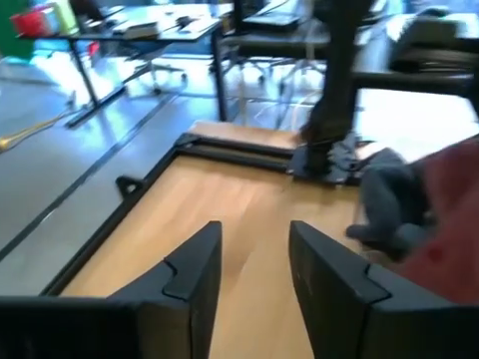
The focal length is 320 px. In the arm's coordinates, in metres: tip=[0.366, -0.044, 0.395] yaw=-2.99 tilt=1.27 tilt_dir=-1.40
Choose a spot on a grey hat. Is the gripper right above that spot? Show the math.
Grey hat: at (393, 203)
Spot straight below the gripper: below the picture
Offset right in the picture ≈ 0.207 m
Offset up in the picture ≈ 0.254 m
Picture right, in the arm's axes = (cos(yaw), sin(yaw)) = (cos(-2.99), sin(-2.99)) = (-0.989, -0.151)
Picture up, in the arm's axes = (-sin(yaw), cos(yaw)) = (0.151, -0.989)
Move = offset right × picture right + offset up × picture up = 0.207 × (-0.989, -0.151) + 0.254 × (0.151, -0.989) = (-0.166, -0.282) m
New position = tip + move = (0.366, -0.044) + (-0.166, -0.282) = (0.200, -0.326) m
Length of the move = √((-0.166)² + (-0.282)²) = 0.327 m
Lined up (within 0.02 m)? 0.327 ≥ 0.02, so no
